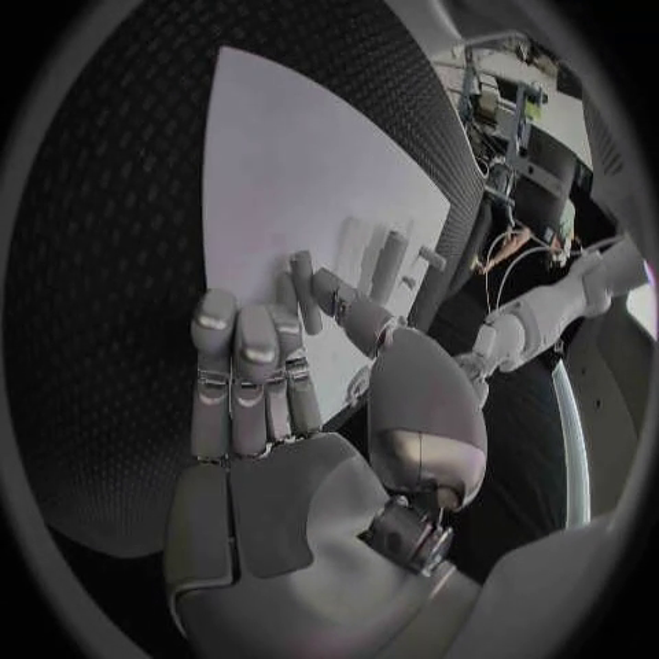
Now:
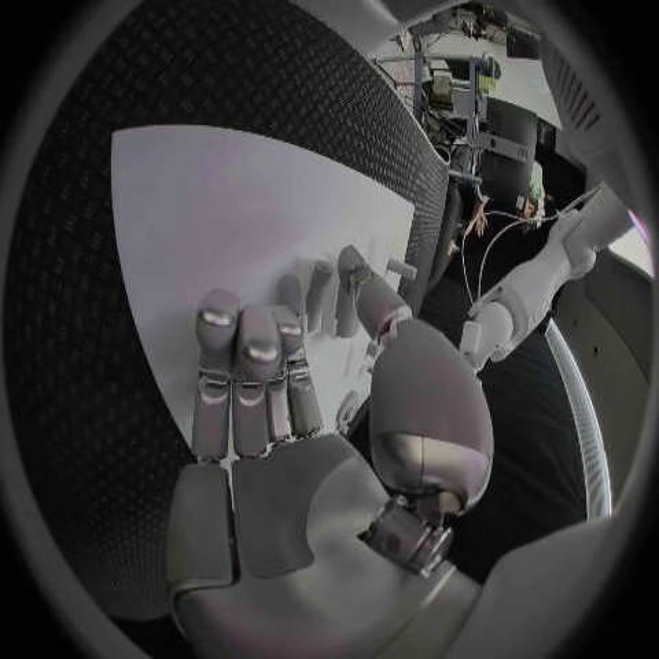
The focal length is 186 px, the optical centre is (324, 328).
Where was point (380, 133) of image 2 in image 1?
[430, 127]
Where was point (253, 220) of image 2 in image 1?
[322, 161]
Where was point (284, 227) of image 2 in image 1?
[344, 178]
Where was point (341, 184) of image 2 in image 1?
[393, 160]
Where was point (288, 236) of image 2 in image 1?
[346, 188]
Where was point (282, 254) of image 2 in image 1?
[338, 202]
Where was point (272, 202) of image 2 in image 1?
[339, 153]
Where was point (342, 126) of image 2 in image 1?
[401, 111]
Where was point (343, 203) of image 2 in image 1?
[393, 178]
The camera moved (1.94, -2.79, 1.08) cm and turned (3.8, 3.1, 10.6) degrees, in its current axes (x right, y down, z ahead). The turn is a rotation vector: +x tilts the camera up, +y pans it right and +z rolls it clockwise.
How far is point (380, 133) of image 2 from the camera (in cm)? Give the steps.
In image 1: (430, 127)
Lens distortion: too large to triangulate
Estimated depth ≈ 15.9 cm
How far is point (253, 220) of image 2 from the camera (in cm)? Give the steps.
In image 1: (322, 161)
Lens distortion: too large to triangulate
Estimated depth ≈ 10.0 cm
